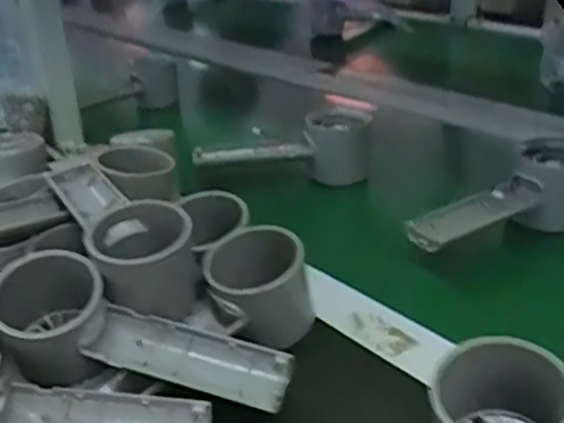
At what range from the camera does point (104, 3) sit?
4.874 feet

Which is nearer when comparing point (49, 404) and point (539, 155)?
point (49, 404)

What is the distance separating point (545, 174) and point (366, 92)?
0.355 meters

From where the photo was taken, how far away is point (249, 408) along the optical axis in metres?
0.320

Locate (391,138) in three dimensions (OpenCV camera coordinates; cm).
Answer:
(14.9, -10.0, 92.7)

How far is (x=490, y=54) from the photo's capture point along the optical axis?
1.085 meters

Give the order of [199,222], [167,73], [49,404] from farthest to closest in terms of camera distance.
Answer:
[167,73] → [199,222] → [49,404]

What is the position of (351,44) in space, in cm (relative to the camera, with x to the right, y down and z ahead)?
(11.3, -26.9, 109.4)

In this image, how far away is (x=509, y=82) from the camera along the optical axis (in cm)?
110.6

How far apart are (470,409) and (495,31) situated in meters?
0.871

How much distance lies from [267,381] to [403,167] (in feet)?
2.225

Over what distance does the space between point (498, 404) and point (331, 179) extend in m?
0.274

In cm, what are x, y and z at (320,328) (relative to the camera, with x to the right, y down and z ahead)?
(2.4, 7.4, 42.8)

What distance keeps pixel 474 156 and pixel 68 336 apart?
88.1cm

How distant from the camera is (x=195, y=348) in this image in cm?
35.2

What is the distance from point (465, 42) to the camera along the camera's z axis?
1.069 m

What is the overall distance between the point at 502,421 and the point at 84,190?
29.5 cm

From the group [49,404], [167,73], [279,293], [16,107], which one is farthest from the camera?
[167,73]

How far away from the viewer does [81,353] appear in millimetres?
337

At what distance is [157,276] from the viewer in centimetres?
35.7

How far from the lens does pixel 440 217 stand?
1.572 feet

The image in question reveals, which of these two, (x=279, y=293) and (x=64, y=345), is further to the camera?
(x=279, y=293)
